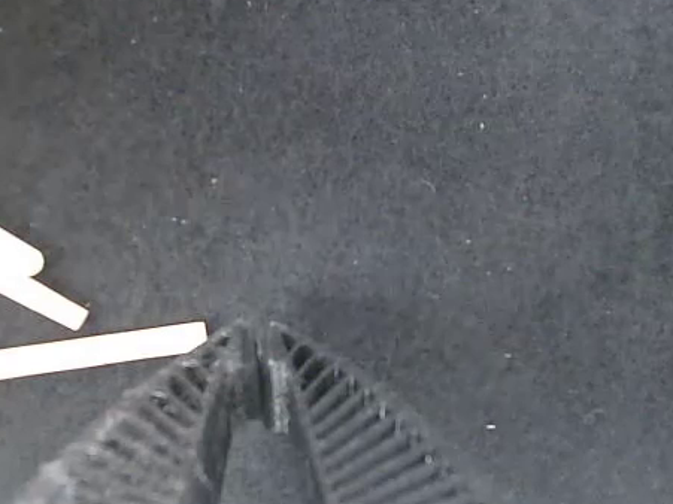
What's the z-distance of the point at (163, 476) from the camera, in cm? 8.9 cm or so.
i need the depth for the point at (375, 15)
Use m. 0.148 m or so.
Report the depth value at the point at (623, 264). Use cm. Approximately 15.1 cm.
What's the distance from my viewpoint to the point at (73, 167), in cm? Depth: 14.1 cm.
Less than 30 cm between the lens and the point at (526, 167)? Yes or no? yes
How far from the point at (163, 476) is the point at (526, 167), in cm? Around 10.1 cm.
